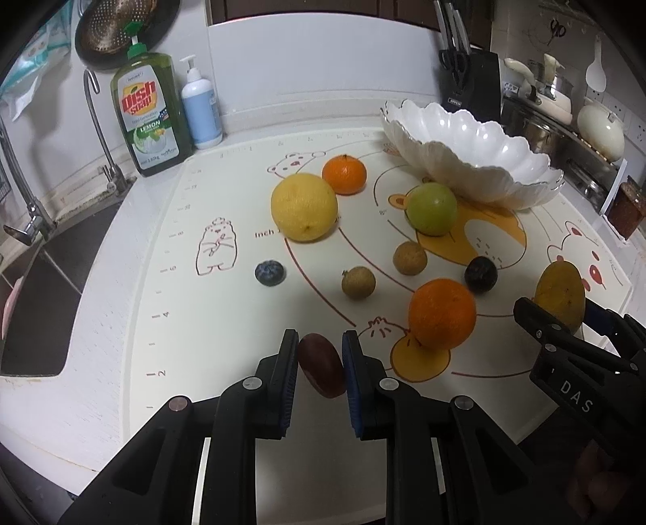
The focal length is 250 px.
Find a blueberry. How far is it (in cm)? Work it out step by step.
Pixel: (269, 273)
Edges: (257, 280), (283, 266)
Size in pixels = √((283 - 257)² + (280 - 266)²) = 30 px
Actual size ≈ 2.2 cm
Depth = focal length × actual size / size in pixels = 250 × 2.2 / 30 = 18.3 cm
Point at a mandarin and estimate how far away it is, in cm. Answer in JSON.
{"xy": [344, 175], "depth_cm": 23.5}
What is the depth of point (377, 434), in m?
0.064
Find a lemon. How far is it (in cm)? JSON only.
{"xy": [304, 207], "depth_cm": 17.5}
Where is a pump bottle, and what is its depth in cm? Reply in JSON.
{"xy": [201, 111], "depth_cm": 32.3}
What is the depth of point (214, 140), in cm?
37.7
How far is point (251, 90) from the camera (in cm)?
37.6
